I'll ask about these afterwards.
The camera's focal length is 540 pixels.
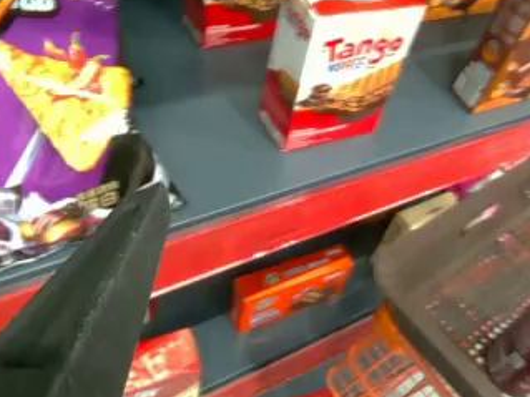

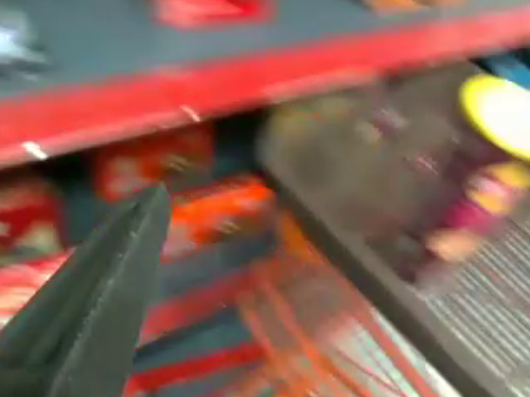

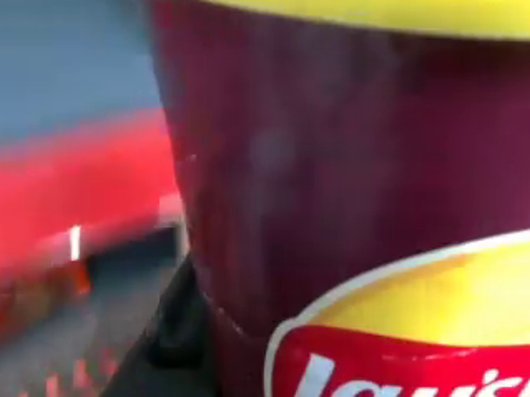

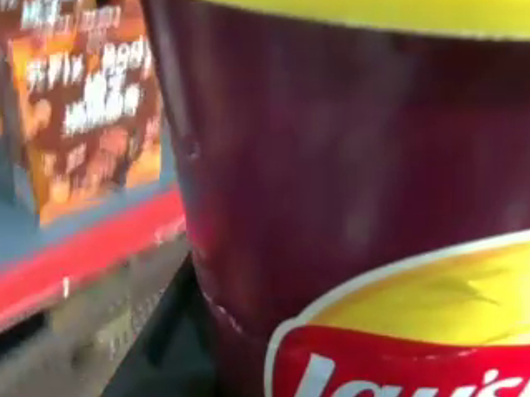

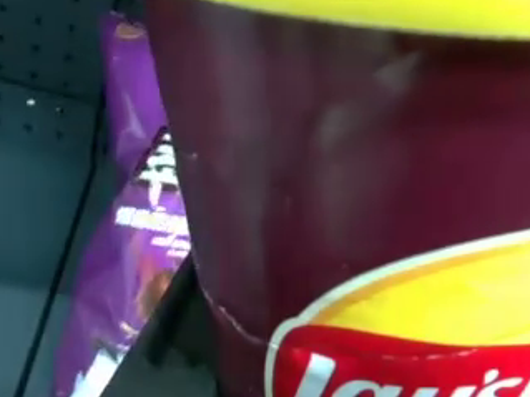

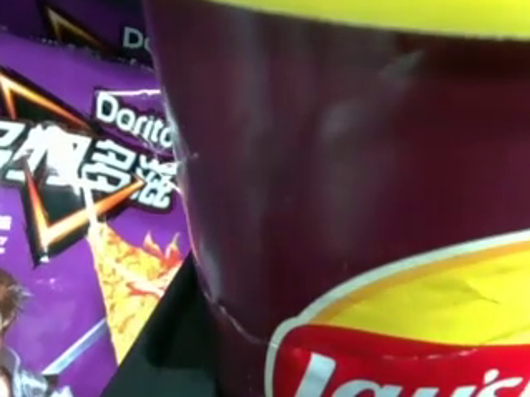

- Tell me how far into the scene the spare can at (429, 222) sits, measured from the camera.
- Roughly 4.9 cm.
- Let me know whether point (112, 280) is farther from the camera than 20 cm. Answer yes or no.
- Yes.
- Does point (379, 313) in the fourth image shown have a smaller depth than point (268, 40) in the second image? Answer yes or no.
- Yes.
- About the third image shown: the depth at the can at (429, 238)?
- Roughly 5.0 cm.
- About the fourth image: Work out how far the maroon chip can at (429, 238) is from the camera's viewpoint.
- Roughly 5.0 cm.
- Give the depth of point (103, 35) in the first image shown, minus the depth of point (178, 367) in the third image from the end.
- 25.7 cm.
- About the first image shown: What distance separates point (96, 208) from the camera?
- Roughly 34.7 cm.
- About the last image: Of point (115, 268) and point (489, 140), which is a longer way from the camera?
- Point (115, 268).
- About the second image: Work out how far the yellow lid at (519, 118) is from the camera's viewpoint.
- Roughly 36.4 cm.
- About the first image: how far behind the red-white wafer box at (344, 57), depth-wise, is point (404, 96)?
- Roughly 12.0 cm.
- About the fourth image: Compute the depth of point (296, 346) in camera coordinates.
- Roughly 6.4 cm.
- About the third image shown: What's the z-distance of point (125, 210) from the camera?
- Roughly 20.5 cm.
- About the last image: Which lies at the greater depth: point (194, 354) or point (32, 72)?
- Point (32, 72).
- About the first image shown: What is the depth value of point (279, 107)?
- Roughly 43.3 cm.
